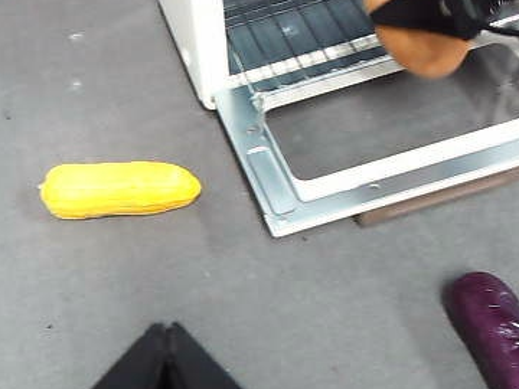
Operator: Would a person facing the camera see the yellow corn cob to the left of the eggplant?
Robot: No
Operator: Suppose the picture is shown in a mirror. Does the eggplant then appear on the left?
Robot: Yes
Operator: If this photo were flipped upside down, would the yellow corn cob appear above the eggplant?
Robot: No
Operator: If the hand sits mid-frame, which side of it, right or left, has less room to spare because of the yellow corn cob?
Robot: Left
